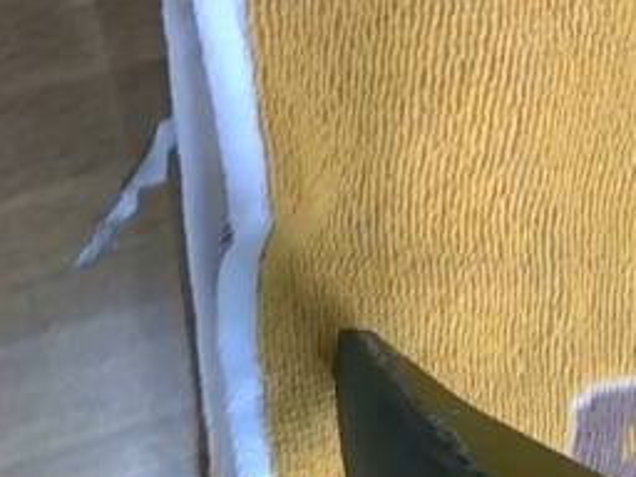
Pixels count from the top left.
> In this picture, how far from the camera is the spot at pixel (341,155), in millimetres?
143 mm.
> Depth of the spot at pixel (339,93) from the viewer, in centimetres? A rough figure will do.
Depth: 14 cm.
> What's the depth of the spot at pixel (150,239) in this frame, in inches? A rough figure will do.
About 6 in from the camera.
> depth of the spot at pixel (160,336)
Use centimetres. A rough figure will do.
Roughly 16 cm.
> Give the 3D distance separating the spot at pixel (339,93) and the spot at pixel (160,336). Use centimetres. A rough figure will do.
That's roughly 5 cm.
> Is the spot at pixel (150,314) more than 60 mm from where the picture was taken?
yes
